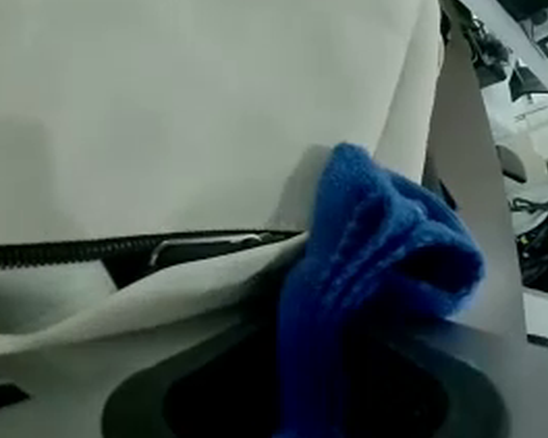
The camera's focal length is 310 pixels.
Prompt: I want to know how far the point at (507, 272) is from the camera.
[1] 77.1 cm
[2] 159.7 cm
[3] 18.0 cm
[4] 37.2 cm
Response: 4

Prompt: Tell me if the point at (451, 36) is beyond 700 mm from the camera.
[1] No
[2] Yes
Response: 1

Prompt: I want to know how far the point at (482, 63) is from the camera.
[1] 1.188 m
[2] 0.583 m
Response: 1

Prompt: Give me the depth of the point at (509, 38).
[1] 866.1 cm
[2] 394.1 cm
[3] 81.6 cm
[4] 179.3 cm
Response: 3

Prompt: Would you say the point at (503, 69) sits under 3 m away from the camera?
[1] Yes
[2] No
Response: 1

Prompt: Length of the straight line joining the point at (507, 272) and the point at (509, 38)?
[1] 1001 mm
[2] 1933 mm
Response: 1

